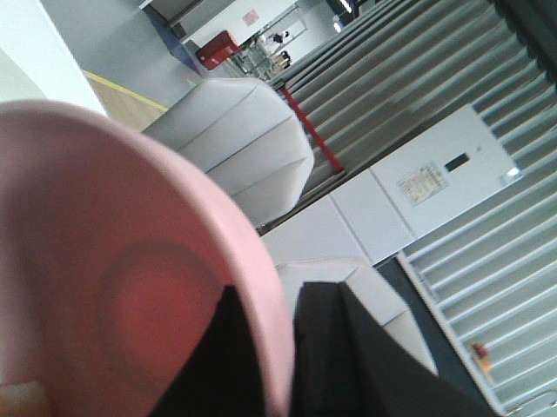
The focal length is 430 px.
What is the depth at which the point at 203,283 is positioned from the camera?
0.469ft

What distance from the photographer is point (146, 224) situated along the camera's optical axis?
0.143 meters

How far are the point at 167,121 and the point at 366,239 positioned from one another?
1875 millimetres

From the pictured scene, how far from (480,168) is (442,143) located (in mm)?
277

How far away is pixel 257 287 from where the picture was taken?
8.6 centimetres

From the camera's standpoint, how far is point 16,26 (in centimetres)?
49.1

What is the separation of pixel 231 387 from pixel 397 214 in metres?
2.866

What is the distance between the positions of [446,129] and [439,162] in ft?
0.734

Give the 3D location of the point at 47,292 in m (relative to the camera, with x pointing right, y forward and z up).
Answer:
(-0.080, 0.151, -0.033)

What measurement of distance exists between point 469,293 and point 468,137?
1.321 metres

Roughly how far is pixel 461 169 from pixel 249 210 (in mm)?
1862

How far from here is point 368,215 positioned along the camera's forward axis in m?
2.877

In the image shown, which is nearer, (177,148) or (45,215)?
(45,215)

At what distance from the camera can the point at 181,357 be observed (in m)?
0.145

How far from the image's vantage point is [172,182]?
0.091 metres

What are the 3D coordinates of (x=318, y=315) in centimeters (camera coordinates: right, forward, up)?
(0.9, 9.6, -2.6)

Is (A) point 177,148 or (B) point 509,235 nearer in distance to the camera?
(A) point 177,148

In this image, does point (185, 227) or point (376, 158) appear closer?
point (185, 227)

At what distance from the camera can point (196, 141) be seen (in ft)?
4.588

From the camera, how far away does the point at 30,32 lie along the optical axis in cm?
51.2

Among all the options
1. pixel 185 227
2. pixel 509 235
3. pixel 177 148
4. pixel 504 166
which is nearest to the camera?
pixel 185 227

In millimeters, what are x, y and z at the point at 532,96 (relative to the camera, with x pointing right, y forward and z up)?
(1932, 3263, 768)

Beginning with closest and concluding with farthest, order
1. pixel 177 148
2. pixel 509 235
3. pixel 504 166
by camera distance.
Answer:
pixel 177 148 → pixel 504 166 → pixel 509 235
